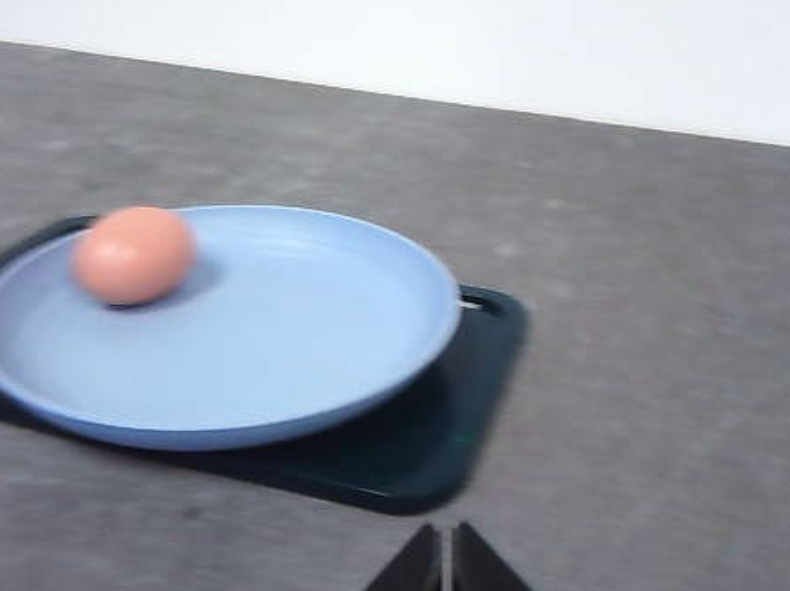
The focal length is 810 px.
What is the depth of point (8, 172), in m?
0.538
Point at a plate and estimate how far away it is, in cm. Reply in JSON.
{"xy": [305, 314], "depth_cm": 39.2}
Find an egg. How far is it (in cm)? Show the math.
Position in the image: (132, 256)
Edges: (134, 208), (134, 303)
Apparent span = 303 - 208 = 95 px
Actual span ≈ 4.6 cm
Depth = focal length × actual span / apparent span = 810 × 4.6 / 95 = 39.2 cm
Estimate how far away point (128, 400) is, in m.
0.329
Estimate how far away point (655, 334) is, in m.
0.418
